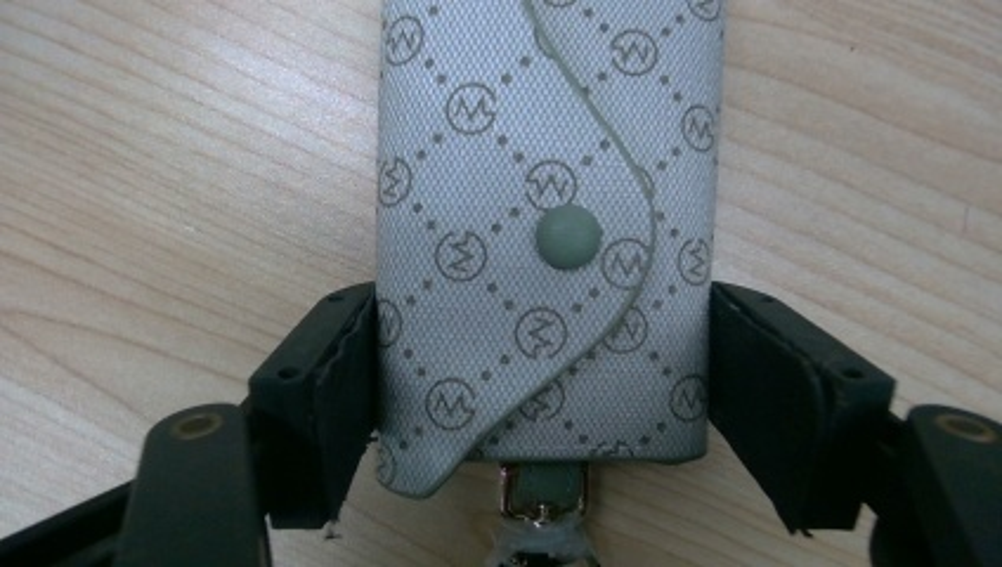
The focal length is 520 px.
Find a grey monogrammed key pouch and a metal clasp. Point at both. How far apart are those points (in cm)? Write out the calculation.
Grey monogrammed key pouch: pixel (549, 237), depth ≈ 7.6 cm
Metal clasp: pixel (539, 490), depth ≈ 8.5 cm
Gap across the image ≈ 4.1 cm
Depth gap = 8.5 − 7.6 = 0.9 cm
Distance = √(gap across the image² + depth gap²) = √(4.1² + 0.9²) = 4.2 cm
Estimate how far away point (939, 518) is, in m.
0.051
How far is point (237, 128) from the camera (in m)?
0.106
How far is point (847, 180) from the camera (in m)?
0.112
